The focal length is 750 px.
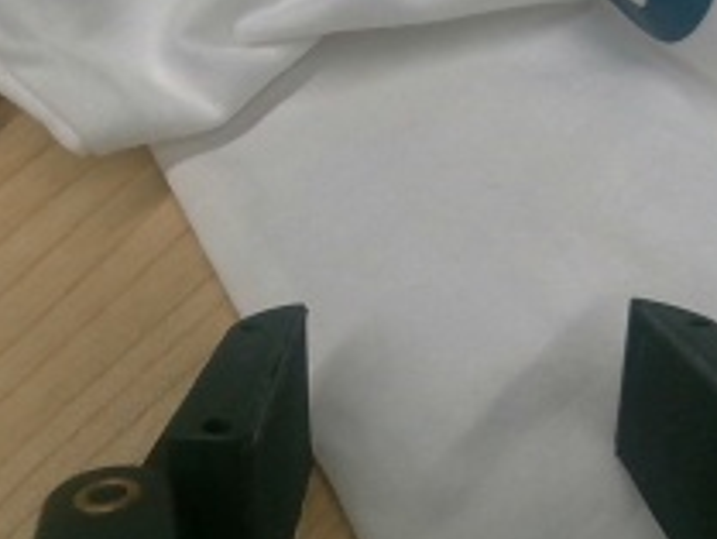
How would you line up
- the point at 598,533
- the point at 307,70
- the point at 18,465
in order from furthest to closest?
1. the point at 307,70
2. the point at 18,465
3. the point at 598,533

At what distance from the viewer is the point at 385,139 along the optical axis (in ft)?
0.417

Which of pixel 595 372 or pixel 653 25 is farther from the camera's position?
pixel 653 25

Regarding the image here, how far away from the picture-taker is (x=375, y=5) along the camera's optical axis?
0.432 feet

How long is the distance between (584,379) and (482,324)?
1.6cm

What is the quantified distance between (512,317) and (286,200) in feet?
0.137

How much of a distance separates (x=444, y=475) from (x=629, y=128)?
63 mm

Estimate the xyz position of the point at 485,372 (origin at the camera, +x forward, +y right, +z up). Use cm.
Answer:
(9.9, 1.7, -1.4)

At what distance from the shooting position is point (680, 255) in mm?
105

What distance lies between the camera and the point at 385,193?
11.9 cm

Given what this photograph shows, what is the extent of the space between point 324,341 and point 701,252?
0.181 feet

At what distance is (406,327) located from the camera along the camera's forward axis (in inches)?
4.03

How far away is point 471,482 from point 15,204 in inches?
3.78

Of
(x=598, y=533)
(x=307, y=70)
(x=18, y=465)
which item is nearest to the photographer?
(x=598, y=533)

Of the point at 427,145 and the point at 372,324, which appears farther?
the point at 427,145

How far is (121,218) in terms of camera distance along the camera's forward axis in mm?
136

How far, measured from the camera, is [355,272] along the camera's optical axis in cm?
11.0

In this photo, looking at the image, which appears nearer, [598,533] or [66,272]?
[598,533]

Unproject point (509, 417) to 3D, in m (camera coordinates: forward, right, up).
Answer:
(0.096, 0.020, -0.019)

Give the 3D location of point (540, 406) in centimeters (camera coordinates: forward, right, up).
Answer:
(9.6, 2.4, -1.8)

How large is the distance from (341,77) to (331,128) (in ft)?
0.040

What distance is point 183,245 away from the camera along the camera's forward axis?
132mm

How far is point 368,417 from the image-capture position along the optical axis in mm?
108
